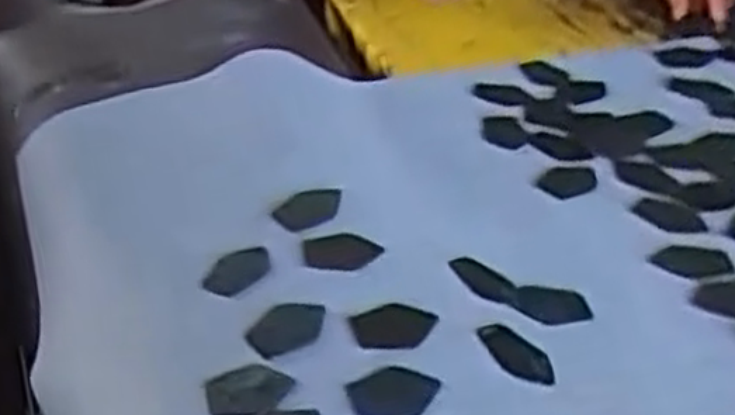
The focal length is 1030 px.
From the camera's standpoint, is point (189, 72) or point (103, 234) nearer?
point (103, 234)

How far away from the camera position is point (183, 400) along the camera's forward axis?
635mm

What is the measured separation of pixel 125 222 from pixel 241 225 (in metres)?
0.104

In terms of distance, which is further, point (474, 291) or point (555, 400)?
point (474, 291)

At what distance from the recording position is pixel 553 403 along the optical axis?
0.641m

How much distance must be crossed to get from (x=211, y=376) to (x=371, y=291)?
0.125 m

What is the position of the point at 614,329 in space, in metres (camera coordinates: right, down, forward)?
(0.165, 0.084, 0.727)

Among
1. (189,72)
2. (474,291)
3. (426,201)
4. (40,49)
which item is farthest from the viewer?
(40,49)

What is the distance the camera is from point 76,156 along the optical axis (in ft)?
2.891

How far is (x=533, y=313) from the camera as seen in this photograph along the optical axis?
2.384ft

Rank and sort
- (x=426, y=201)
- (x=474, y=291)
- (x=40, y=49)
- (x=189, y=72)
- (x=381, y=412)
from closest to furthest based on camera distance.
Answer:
1. (x=381, y=412)
2. (x=474, y=291)
3. (x=426, y=201)
4. (x=189, y=72)
5. (x=40, y=49)

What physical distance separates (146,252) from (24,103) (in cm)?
35.6

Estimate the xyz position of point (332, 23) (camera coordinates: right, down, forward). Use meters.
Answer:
(-0.043, -0.211, 1.209)

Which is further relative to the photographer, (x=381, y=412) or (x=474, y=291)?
(x=474, y=291)

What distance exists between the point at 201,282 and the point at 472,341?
0.620ft

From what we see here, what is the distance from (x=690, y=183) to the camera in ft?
2.934

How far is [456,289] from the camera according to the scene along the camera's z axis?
721 millimetres

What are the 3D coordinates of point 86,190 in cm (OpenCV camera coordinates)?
(-23.6, -1.5, 84.2)

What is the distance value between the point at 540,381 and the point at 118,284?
0.305 m

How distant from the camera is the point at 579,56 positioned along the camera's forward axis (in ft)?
3.563

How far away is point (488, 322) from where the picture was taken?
0.699m

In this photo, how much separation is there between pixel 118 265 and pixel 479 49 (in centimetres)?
49.6

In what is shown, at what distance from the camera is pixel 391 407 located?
619mm
